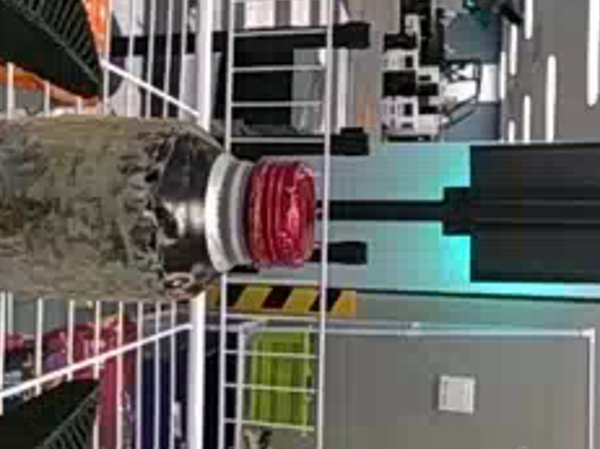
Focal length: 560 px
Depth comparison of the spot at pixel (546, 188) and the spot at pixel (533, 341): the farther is the spot at pixel (533, 341).
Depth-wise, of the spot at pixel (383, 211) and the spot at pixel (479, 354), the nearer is the spot at pixel (383, 211).
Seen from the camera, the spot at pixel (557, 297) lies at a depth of 1.86 meters.
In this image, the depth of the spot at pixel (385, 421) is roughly 1.95 meters.
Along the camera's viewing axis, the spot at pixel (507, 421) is 1.84 meters out.
